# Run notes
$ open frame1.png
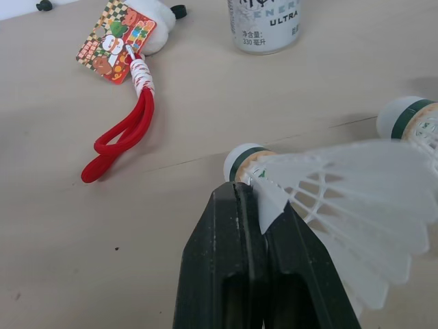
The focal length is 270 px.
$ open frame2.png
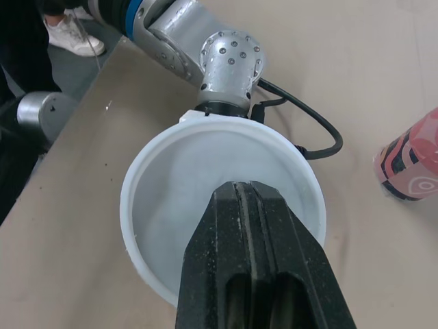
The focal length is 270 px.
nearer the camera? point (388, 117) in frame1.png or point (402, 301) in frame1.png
I'd say point (402, 301) in frame1.png.
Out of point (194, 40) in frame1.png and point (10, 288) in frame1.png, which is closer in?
Point (10, 288) in frame1.png, by the look of it.
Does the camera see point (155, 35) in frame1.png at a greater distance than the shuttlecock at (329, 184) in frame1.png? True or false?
True.
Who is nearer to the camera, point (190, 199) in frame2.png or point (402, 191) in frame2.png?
Closer: point (190, 199) in frame2.png
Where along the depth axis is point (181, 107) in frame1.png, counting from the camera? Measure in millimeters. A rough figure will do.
Roughly 196 millimetres from the viewpoint.
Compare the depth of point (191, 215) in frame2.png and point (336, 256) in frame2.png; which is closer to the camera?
Point (191, 215) in frame2.png is nearer.
